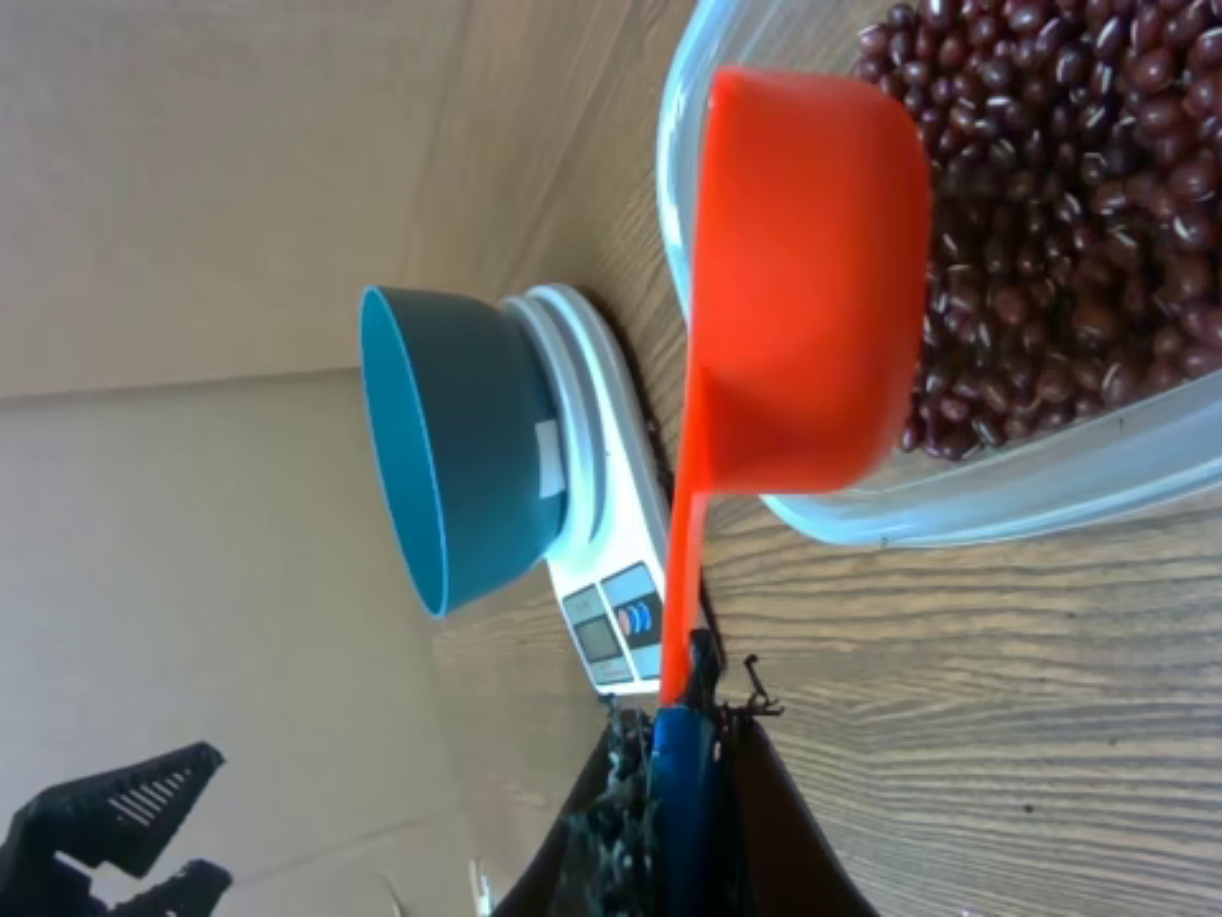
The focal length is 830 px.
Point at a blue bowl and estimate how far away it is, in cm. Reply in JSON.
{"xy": [454, 383], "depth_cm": 35.1}
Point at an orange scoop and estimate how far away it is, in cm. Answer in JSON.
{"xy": [810, 212], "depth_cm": 10.3}
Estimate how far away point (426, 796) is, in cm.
109.1
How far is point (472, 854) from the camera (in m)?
1.093
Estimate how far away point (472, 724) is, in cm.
94.5
